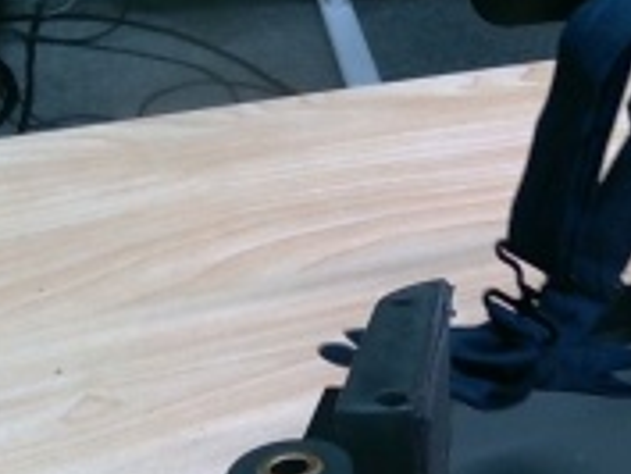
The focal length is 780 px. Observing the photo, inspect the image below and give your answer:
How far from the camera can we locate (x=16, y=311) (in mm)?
356

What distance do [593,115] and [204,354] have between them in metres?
0.22

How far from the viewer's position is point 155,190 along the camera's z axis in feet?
1.33

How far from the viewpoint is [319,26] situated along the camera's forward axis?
5.517ft

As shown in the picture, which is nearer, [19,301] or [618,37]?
[618,37]

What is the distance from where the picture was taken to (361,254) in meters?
0.37

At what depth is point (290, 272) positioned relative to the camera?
0.36 m

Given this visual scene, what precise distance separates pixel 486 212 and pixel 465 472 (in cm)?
14.6

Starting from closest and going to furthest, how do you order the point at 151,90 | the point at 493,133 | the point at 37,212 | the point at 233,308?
the point at 233,308, the point at 37,212, the point at 493,133, the point at 151,90

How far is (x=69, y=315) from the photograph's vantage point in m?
0.35

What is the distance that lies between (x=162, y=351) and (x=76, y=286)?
0.06 metres

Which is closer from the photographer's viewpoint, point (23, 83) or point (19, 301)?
point (19, 301)

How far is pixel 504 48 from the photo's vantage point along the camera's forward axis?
1.62 m

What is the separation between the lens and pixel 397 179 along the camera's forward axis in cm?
40.3

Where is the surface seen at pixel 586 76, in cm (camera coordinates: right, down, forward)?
(5.5, -3.3, 15.3)

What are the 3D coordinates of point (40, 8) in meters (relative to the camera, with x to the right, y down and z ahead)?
(-0.529, -0.450, 1.736)

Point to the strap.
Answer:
[600, 165]

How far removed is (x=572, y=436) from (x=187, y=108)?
50.87 inches
